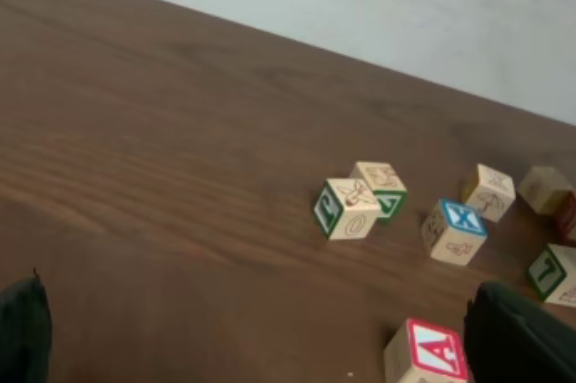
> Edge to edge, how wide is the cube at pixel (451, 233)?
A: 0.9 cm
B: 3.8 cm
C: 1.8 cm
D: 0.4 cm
B
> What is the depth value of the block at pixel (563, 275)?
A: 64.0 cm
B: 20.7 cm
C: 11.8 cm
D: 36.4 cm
D
